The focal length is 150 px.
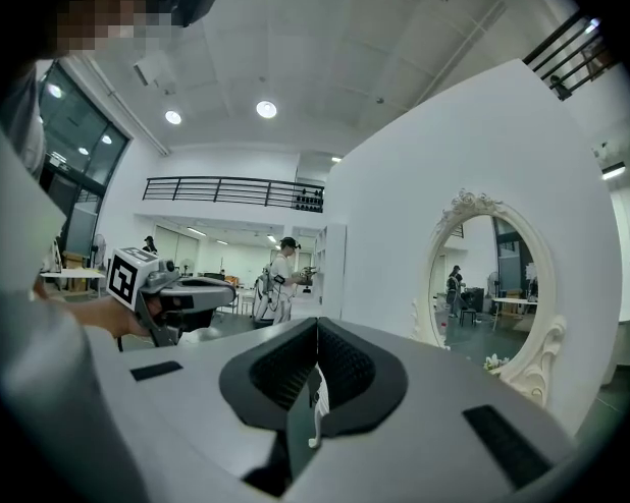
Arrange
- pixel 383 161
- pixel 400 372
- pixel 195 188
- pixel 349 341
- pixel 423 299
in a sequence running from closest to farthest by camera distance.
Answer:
pixel 400 372 → pixel 349 341 → pixel 423 299 → pixel 383 161 → pixel 195 188

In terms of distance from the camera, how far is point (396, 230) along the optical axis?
2.937ft

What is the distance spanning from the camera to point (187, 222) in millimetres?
4306

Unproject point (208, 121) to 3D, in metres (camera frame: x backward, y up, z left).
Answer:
(-3.521, 4.182, 3.514)

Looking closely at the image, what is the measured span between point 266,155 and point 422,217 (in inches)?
204.01

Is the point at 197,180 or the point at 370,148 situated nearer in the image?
the point at 370,148

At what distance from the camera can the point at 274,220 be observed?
389.9 cm

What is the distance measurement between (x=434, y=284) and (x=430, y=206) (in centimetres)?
37.0

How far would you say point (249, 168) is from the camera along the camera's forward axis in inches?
167.35

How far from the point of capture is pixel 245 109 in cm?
334.6

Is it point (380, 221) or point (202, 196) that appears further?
point (202, 196)

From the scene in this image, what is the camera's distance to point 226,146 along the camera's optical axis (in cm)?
416.7

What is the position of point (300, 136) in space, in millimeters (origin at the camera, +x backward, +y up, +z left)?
(-4182, 3612, 490)

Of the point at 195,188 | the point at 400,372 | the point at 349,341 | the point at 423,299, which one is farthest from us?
the point at 195,188

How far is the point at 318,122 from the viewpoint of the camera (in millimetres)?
3842

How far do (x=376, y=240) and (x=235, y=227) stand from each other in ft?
14.52

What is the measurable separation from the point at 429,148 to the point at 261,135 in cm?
521.3

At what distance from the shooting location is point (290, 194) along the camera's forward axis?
4.20 m

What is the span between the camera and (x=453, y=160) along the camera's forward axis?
0.46m

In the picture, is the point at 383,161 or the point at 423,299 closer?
the point at 423,299

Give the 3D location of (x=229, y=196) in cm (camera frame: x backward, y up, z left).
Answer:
(-396.8, 157.0, 244.0)

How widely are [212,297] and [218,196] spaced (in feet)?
16.08

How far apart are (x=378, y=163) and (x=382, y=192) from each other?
12.25 inches
